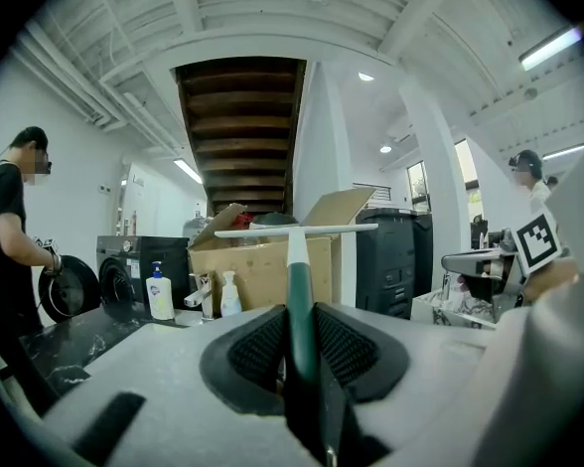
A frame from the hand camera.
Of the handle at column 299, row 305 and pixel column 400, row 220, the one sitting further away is pixel column 400, row 220.
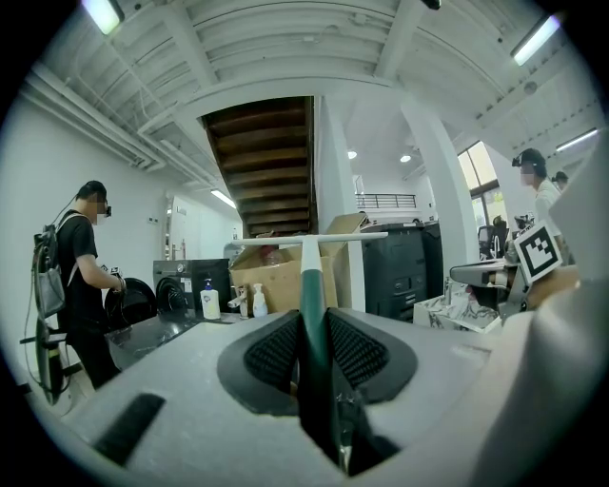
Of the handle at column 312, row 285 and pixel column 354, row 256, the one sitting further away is pixel column 354, row 256.
